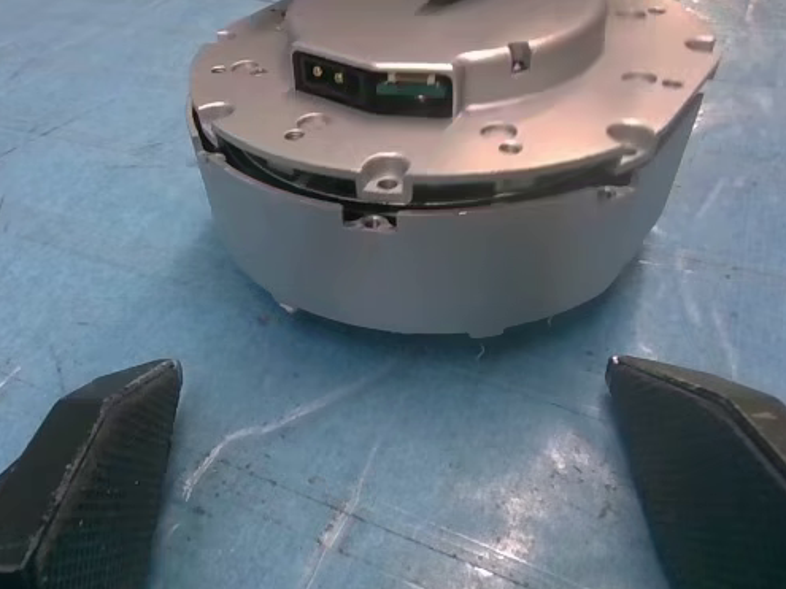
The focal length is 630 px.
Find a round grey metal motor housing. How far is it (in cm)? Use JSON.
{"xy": [451, 240], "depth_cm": 8.9}
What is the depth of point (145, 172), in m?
0.17
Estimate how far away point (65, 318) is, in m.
0.13
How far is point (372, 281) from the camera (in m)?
0.10
